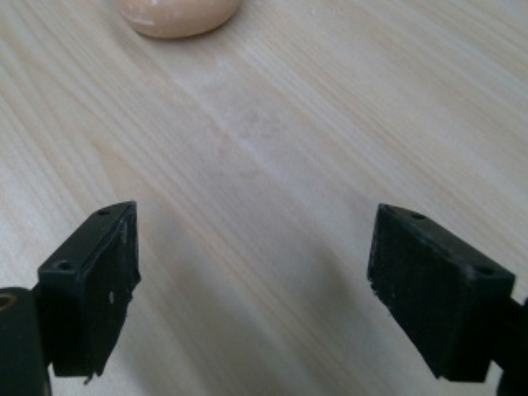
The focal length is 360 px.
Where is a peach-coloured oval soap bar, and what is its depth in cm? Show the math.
Pixel: (162, 18)
Edge pixels: (126, 18), (228, 18)
Size in pixels = 228 − 126 = 102 px
Physical size ≈ 4.0 cm
Distance from the camera = focal length × physical size / size in pixels = 360 × 4.0 / 102 = 14.1 cm
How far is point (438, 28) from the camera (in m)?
0.147
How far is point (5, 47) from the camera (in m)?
0.148
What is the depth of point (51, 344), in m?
0.068
